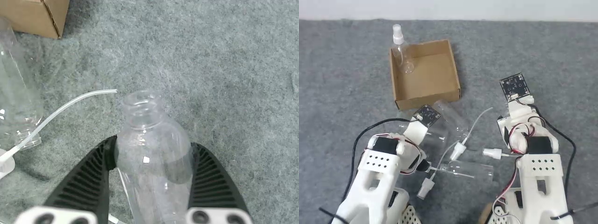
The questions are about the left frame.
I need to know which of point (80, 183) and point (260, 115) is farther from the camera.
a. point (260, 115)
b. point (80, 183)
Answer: a. point (260, 115)
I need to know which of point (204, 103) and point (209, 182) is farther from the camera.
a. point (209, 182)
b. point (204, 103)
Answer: b. point (204, 103)
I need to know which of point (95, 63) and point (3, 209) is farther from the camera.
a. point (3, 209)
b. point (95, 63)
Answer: b. point (95, 63)
